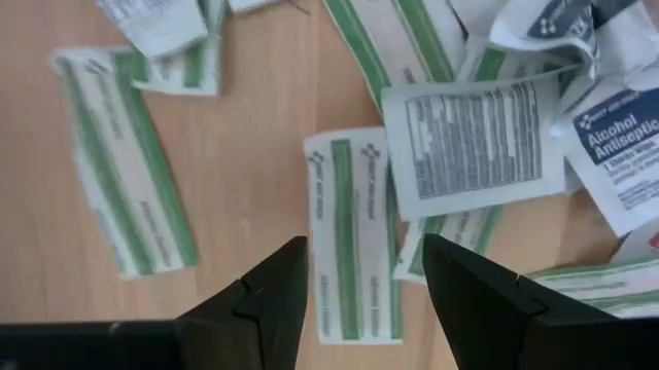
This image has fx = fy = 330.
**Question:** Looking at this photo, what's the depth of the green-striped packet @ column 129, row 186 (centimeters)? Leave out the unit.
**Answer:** 12.7

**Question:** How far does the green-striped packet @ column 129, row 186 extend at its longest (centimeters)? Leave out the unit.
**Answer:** 8.7

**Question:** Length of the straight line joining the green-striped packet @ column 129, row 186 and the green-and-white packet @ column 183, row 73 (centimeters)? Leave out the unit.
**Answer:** 5.0

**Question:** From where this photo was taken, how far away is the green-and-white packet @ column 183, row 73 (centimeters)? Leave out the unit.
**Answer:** 11.0

